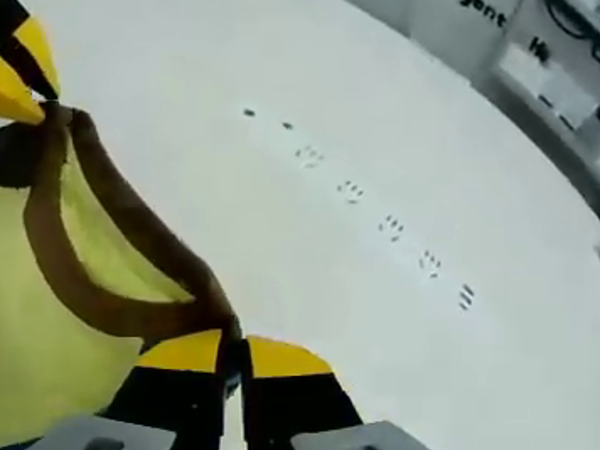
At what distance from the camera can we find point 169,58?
28.1cm

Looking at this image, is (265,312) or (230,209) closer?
(265,312)

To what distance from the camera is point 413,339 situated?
0.211 m

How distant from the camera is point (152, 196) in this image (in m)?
0.190

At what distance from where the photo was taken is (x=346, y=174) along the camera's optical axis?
280 mm

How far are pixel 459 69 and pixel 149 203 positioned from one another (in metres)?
2.385

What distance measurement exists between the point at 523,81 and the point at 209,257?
183.2cm

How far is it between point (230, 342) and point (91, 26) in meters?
0.333

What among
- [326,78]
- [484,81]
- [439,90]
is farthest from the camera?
[484,81]

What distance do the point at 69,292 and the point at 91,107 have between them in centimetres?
14.4

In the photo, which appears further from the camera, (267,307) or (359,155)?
(359,155)

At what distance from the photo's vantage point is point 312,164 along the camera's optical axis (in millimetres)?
270

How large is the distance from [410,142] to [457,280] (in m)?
0.165

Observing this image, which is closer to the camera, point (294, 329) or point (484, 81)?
point (294, 329)

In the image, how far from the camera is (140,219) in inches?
6.25

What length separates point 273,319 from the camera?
181mm

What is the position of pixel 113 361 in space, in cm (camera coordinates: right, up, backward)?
(-7.3, -6.0, -12.6)

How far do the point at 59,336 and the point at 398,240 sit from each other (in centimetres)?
22.3

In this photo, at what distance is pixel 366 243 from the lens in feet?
0.796

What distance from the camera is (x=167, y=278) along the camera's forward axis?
150 millimetres

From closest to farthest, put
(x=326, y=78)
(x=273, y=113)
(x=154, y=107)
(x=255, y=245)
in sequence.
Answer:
(x=255, y=245) → (x=154, y=107) → (x=273, y=113) → (x=326, y=78)

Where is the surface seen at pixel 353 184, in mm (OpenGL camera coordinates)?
(42, 30, -276)

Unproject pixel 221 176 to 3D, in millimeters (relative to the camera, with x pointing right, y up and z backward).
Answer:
(-50, 31, -223)
